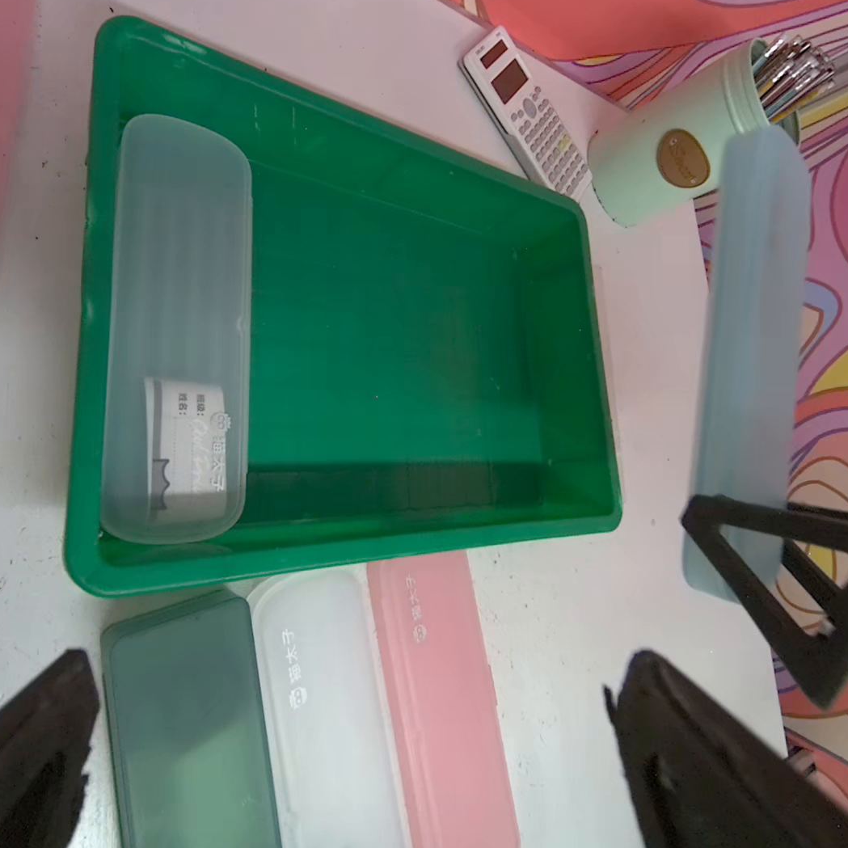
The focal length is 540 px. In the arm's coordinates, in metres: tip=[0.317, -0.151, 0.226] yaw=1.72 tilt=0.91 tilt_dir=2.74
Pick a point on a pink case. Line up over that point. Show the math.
Pink case: pixel (441, 694)
Going straight down, the gripper lands at: (144, 599)
Gap right in the image ≈ 0.198 m
Gap up in the image ≈ -0.067 m
Image right, in the arm's axes = (cos(yaw), sin(yaw)) = (cos(1.72), sin(1.72)) = (-0.149, 0.989)
Image up, in the arm's axes = (-sin(yaw), cos(yaw)) = (-0.989, -0.149)
Move = gap right × image right + gap up × image up = 0.198 × (-0.149, 0.989) + (-0.067) × (-0.989, -0.149) = (0.037, 0.206) m
New position = tip + move = (0.317, -0.151) + (0.037, 0.206) = (0.354, 0.055) m
Length of the move = √(0.037² + 0.206²) = 0.209 m
Lined up to begin with (within 0.02 m)? 0.209 ≥ 0.02, so no
